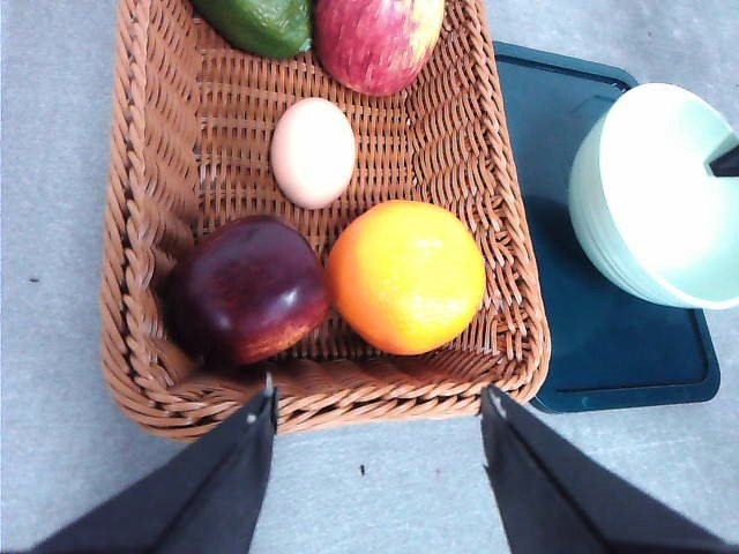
In a y-up frame laid over the photo, is the y component of the offset vector from the dark purple fruit at (249, 291) toward the green fruit at (266, 28) positive or negative?
positive
Pulling the dark purple fruit at (249, 291) to centre it in the picture: is the trailing edge its right or left side?
left
Which side of the image, left or right, is nearer to the dark purple fruit at (249, 291)?
left
If the photo is trimmed a little at a time from the bottom, which of the egg at (314, 150) or the green fruit at (266, 28) gets cut off first?
the egg
